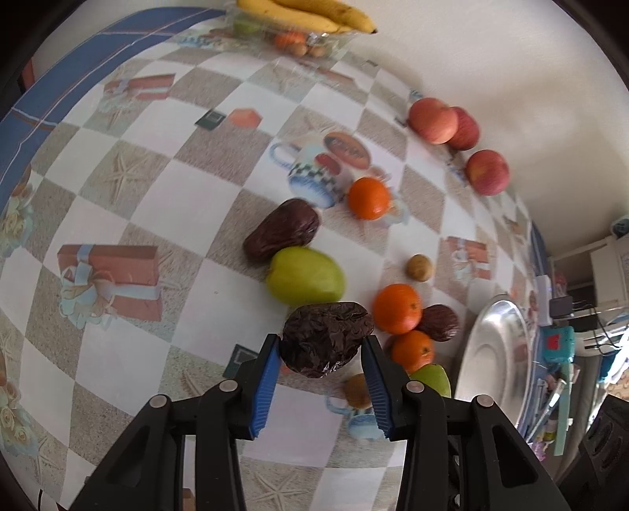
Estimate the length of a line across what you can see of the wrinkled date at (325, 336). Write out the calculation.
Actual size ~ 3.8 cm
Edges: (323, 303), (329, 373)
Size in pixels = sqrt((329 - 323)**2 + (373 - 303)**2) = 70 px
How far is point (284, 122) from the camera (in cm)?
20.0
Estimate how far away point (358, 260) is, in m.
0.20
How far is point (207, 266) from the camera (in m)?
0.15
